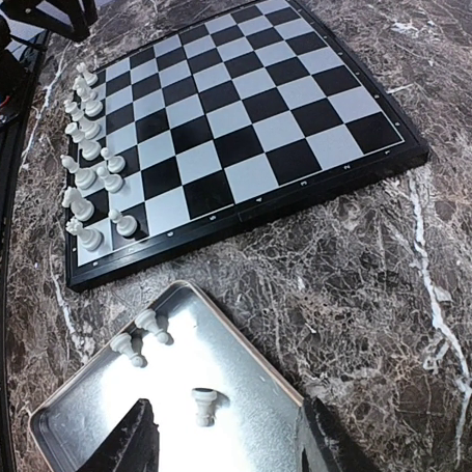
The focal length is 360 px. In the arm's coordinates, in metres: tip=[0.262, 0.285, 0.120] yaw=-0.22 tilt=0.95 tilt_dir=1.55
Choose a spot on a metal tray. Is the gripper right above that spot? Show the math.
Metal tray: pixel (248, 446)
Going straight down, the gripper lands at: (278, 409)
Offset right in the picture ≈ -0.019 m
Offset up in the picture ≈ -0.022 m
Picture right, in the arm's axes = (cos(yaw), sin(yaw)) = (cos(-0.22), sin(-0.22)) = (0.976, -0.218)
Picture up, in the arm's axes = (-sin(yaw), cos(yaw)) = (0.218, 0.976)
Move = offset right × picture right + offset up × picture up = -0.019 × (0.976, -0.218) + (-0.022) × (0.218, 0.976) = (-0.023, -0.017) m
Target = tip + move = (0.262, 0.285) + (-0.023, -0.017) = (0.239, 0.268) m
Distance to move = √((-0.023)² + (-0.017)²) = 0.029 m
Lined up (within 0.02 m)? 0.029 ≥ 0.02, so no
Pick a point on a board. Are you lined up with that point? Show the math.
Board: pixel (243, 119)
Going straight down, the gripper lands at: (278, 409)
Offset right in the picture ≈ -0.012 m
Offset up in the picture ≈ 0.208 m
Picture right, in the arm's axes = (cos(yaw), sin(yaw)) = (cos(-0.22), sin(-0.22)) = (0.976, -0.218)
Picture up, in the arm's axes = (-sin(yaw), cos(yaw)) = (0.218, 0.976)
Move = offset right × picture right + offset up × picture up = -0.012 × (0.976, -0.218) + 0.208 × (0.218, 0.976) = (0.034, 0.206) m
Target = tip + move = (0.262, 0.285) + (0.034, 0.206) = (0.296, 0.491) m
Distance to move = √(0.034² + 0.206²) = 0.209 m
Lined up (within 0.02 m)? 0.209 ≥ 0.02, so no
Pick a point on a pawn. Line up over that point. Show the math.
Pawn: pixel (112, 182)
Going straight down, the gripper lands at: (278, 409)
Offset right in the picture ≈ -0.121 m
Offset up in the picture ≈ 0.168 m
Picture right, in the arm's axes = (cos(yaw), sin(yaw)) = (cos(-0.22), sin(-0.22)) = (0.976, -0.218)
Picture up, in the arm's axes = (-sin(yaw), cos(yaw)) = (0.218, 0.976)
Move = offset right × picture right + offset up × picture up = -0.121 × (0.976, -0.218) + 0.168 × (0.218, 0.976) = (-0.081, 0.190) m
Target = tip + move = (0.262, 0.285) + (-0.081, 0.190) = (0.181, 0.475) m
Distance to move = √((-0.081)² + 0.190²) = 0.207 m
Lined up before the move (within 0.02 m)? 0.207 ≥ 0.02, so no
